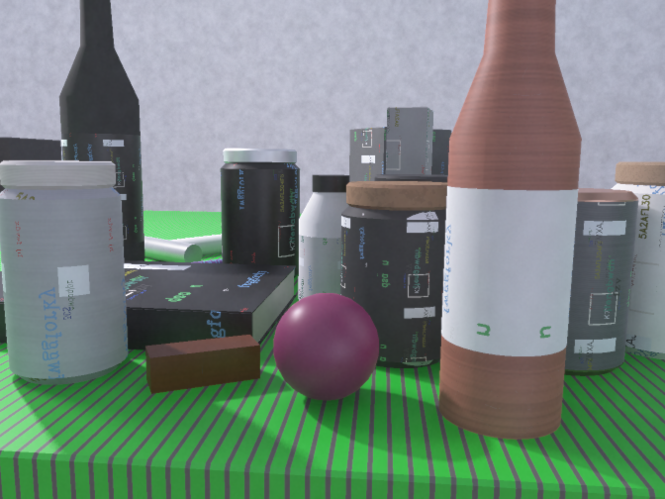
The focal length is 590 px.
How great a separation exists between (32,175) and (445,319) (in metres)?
0.228

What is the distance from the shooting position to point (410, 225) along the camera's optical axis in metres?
0.344

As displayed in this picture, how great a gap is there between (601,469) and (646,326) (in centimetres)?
17.0

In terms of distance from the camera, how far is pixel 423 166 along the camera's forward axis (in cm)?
51.5

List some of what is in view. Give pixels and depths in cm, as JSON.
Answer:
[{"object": "ball", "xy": [326, 347], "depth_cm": 28.7}]

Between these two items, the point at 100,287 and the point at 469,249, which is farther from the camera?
the point at 100,287

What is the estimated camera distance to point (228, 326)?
0.383 metres

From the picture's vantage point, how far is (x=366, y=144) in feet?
2.008

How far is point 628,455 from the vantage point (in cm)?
25.9

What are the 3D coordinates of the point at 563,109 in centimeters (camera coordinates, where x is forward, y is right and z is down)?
(25.9, 10.2, -6.2)

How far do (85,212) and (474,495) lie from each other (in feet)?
0.790

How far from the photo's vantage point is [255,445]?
0.866ft

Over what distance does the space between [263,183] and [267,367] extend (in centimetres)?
26.1

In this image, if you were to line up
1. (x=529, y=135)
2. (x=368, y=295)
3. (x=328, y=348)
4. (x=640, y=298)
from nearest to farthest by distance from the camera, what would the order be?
(x=529, y=135) → (x=328, y=348) → (x=368, y=295) → (x=640, y=298)

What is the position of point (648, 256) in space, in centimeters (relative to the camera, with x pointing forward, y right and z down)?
(37.9, 20.3, 0.5)

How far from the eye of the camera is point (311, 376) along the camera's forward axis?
29.0 centimetres

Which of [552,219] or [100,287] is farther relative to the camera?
[100,287]

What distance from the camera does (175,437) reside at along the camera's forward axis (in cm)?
27.0
